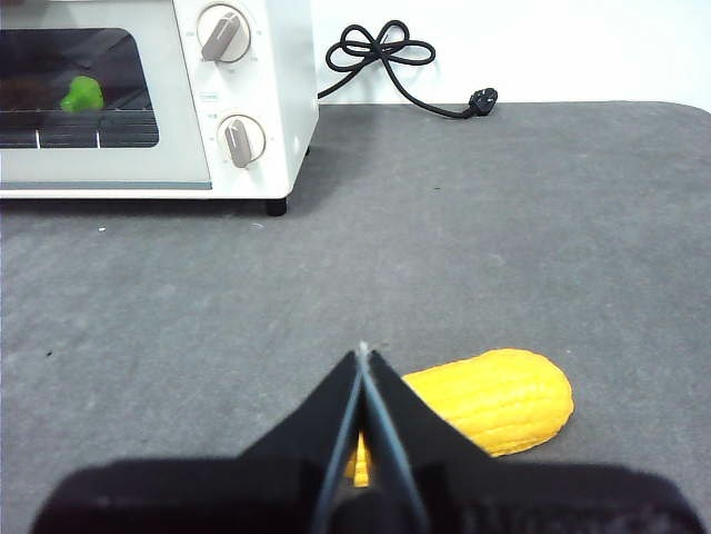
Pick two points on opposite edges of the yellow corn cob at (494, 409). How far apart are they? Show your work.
Physical span ≈ 4.5 cm
Edges: (479, 356), (507, 453)
Span in pixels = √((507 − 479)² + (453 − 356)²) = 101 px
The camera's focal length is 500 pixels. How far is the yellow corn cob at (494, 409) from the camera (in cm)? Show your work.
Depth = focal length × physical span ÷ span in pixels = 500 × 4.5 ÷ 101 = 22.3 cm
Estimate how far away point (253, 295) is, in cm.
35.3
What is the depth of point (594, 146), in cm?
57.9
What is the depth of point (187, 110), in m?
0.381
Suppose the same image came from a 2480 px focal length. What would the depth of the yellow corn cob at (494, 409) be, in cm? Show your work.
Depth = focal length × physical span ÷ span in pixels = 2480 × 4.5 ÷ 101 = 110.5 cm
